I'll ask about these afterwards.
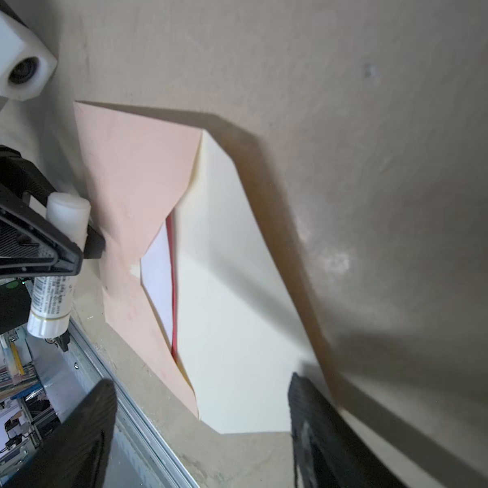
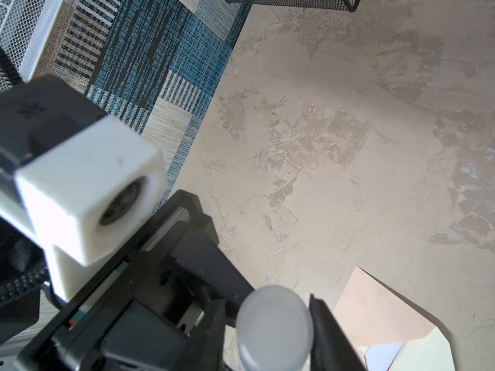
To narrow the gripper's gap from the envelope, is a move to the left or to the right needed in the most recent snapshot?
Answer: right
